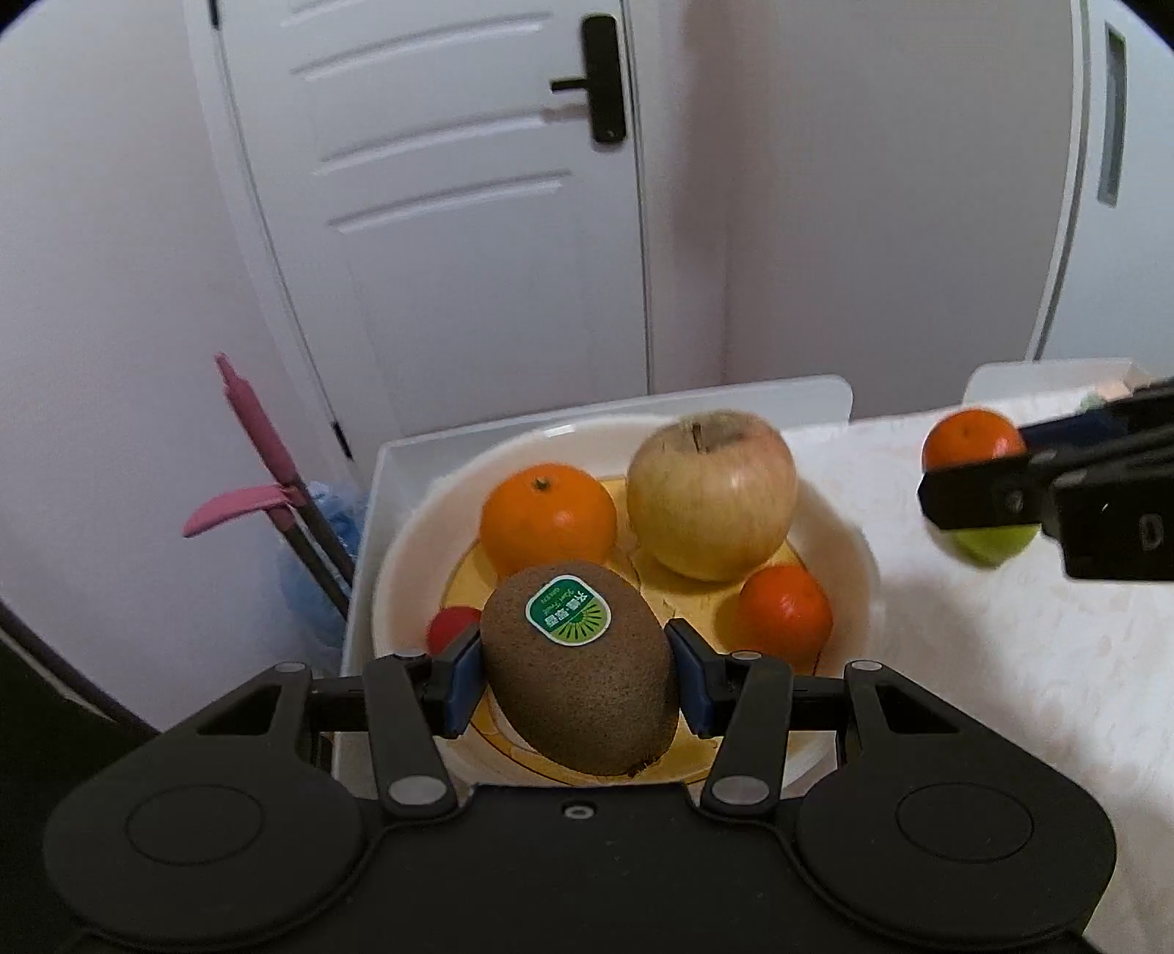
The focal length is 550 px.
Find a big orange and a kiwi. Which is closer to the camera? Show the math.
Big orange: pixel (552, 511), depth ≈ 21.7 cm
Kiwi: pixel (588, 697), depth ≈ 11.9 cm
Depths: 11.9 < 21.7
Closer: kiwi
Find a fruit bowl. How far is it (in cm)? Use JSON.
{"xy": [434, 564], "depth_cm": 23.5}
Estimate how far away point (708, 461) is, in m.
0.200
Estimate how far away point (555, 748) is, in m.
0.123
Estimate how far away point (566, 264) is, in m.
1.063
